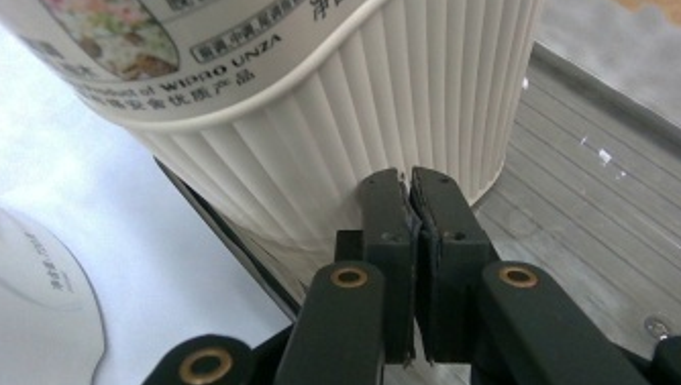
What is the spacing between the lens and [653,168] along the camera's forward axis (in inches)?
6.39

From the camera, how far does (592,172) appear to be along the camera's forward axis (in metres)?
0.166

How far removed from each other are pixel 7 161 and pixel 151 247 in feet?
0.314

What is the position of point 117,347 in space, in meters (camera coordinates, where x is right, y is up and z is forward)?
(-0.084, -0.058, 0.173)

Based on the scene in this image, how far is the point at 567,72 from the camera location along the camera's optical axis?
185 mm

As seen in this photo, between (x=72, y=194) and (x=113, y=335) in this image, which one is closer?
(x=113, y=335)

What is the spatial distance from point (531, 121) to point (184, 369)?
0.544 feet

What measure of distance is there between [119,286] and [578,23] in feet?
0.700

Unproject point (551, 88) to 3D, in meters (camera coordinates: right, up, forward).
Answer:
(0.091, 0.045, 0.184)

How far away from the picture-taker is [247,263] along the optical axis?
6.97 inches

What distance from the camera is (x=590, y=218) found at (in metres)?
0.159

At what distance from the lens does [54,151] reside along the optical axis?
8.57 inches

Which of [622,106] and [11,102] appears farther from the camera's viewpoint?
[11,102]

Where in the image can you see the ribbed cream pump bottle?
(343,88)

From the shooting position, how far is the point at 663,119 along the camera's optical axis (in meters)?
0.169

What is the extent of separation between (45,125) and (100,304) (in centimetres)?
10.3

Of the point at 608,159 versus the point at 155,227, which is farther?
the point at 155,227

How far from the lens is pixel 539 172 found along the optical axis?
17.1 cm
